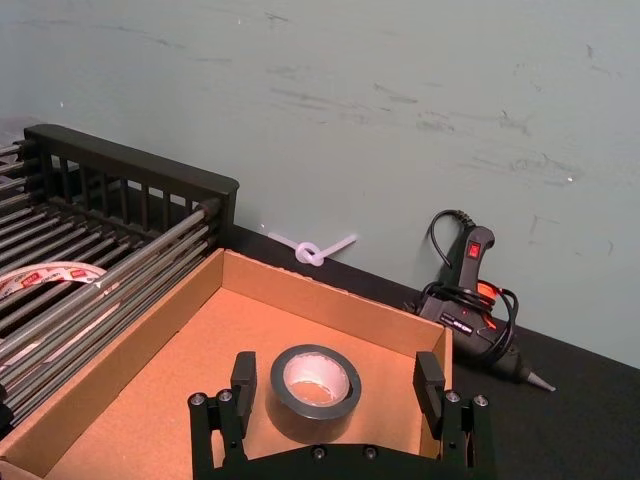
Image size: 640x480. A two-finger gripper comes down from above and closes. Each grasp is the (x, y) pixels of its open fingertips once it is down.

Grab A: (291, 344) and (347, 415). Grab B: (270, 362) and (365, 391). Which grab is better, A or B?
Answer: B

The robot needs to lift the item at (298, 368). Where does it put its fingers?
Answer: [[253, 383], [370, 415]]

